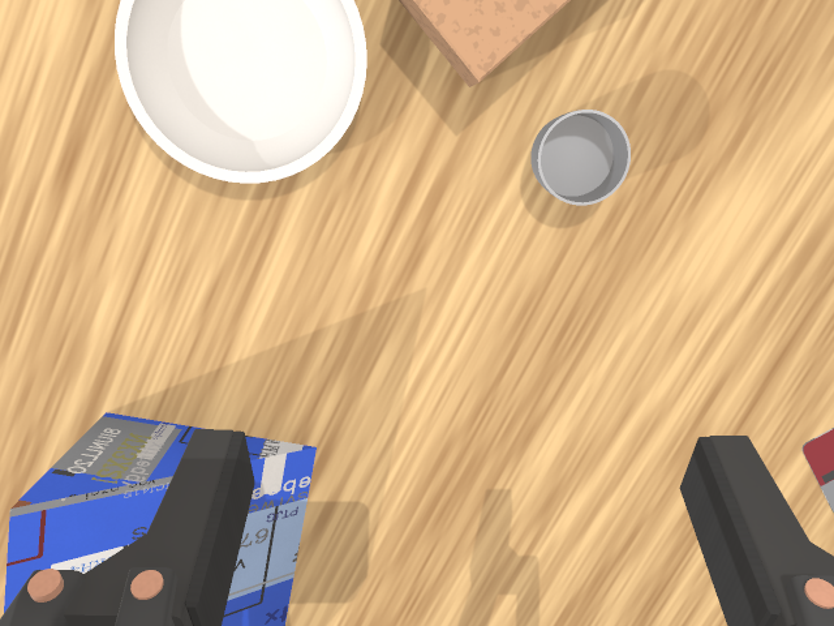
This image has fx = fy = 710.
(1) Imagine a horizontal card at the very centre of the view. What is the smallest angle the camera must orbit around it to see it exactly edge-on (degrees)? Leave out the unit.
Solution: 75
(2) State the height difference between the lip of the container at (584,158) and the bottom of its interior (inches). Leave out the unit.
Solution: 0.5
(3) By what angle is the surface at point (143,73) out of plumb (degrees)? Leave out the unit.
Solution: 47
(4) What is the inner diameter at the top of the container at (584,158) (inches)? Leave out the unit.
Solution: 1.2
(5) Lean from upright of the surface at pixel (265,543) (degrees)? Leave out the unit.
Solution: 49
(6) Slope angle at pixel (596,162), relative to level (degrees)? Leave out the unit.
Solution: 0
